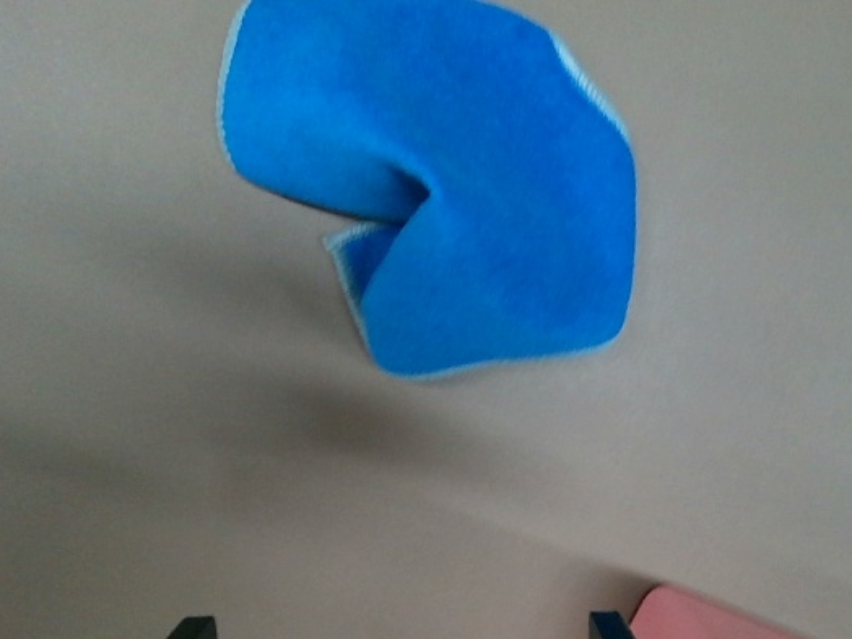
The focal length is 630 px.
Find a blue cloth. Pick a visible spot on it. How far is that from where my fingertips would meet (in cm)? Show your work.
Where the fingertips would meet: pixel (406, 621), depth ≈ 16.4 cm
Blue cloth: pixel (444, 212), depth ≈ 24.0 cm
Ahead = object depth − fingertip depth = 24.0 − 16.4 = 7.6 cm
Right of the fingertips ≈ 1.0 cm
Down from the fingertips ≈ -12.9 cm
Total distance = √(ahead² + right² + down²) = √(7.6² + 1.0² + (-12.9)²) = 15.0 cm
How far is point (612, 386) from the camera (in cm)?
30.2
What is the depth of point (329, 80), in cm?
24.1
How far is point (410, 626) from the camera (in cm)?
32.0
